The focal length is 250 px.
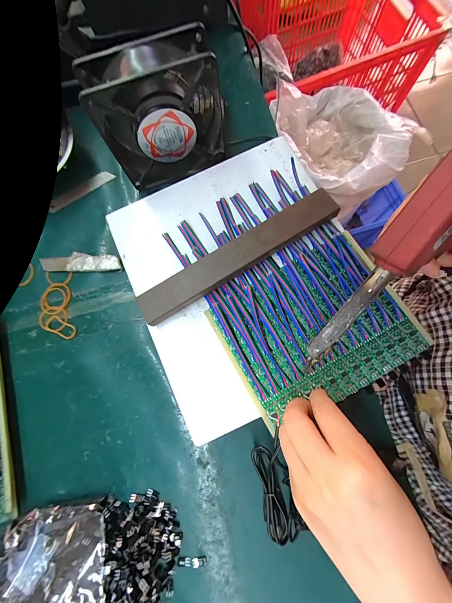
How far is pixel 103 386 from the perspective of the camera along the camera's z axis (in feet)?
0.89

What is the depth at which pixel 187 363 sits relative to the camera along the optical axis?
0.24 metres

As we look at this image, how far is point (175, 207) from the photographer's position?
0.886 ft

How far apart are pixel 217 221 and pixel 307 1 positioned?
1.29 m

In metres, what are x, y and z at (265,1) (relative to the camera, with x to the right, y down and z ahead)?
(0.143, -1.074, 0.892)

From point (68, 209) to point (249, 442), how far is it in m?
0.35

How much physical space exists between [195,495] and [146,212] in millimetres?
295

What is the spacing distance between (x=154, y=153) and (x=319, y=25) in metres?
1.31

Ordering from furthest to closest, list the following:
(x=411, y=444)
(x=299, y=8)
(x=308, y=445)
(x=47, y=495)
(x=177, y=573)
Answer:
1. (x=299, y=8)
2. (x=411, y=444)
3. (x=47, y=495)
4. (x=177, y=573)
5. (x=308, y=445)

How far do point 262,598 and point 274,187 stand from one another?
393mm

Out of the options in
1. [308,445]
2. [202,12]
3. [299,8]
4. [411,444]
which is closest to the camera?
[308,445]

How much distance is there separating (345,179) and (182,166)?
485 mm

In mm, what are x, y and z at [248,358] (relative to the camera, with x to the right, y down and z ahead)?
(21, 53, 232)

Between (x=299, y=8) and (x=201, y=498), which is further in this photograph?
(x=299, y=8)

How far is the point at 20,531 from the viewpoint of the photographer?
225mm

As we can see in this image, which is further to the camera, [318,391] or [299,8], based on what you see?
[299,8]

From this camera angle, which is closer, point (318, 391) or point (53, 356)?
point (318, 391)

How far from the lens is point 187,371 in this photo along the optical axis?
0.775ft

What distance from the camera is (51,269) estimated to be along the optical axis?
11.80 inches

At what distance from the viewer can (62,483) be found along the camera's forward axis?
0.829 ft

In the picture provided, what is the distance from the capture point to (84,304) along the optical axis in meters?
0.29

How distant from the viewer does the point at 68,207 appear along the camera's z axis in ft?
1.04

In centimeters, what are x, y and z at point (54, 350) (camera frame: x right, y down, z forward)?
(-19.4, 5.5, 28.2)
